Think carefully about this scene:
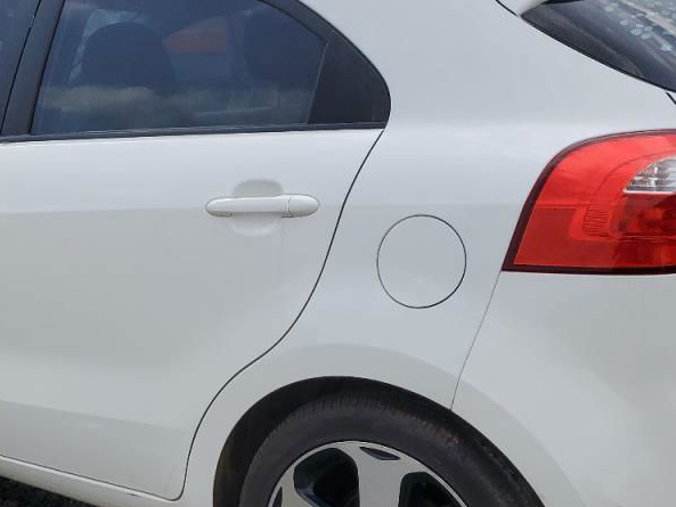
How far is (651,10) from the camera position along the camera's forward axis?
2503mm

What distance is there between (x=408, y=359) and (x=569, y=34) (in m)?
0.70

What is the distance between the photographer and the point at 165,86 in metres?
2.66

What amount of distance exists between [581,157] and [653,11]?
22.5 inches

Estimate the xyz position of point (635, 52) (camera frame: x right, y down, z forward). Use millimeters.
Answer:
(561, -378, 2282)

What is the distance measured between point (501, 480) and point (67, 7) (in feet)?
5.34

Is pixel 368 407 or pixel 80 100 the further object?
pixel 80 100

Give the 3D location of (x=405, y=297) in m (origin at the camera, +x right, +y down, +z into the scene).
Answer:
(0.12, 0.09, 2.18)

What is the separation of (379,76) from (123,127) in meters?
0.68

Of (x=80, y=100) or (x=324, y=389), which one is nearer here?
(x=324, y=389)

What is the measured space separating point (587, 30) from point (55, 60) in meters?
1.32

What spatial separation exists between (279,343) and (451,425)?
391 mm

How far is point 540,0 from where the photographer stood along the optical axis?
2.32 metres

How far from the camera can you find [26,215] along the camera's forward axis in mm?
2718

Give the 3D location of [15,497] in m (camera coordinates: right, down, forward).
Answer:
(-1.05, 0.79, 3.61)

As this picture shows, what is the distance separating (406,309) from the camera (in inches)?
85.4

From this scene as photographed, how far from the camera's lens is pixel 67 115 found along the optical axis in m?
2.80

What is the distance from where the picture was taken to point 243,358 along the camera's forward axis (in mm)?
2384

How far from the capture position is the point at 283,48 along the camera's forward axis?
251cm

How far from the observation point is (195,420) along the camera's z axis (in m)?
2.49
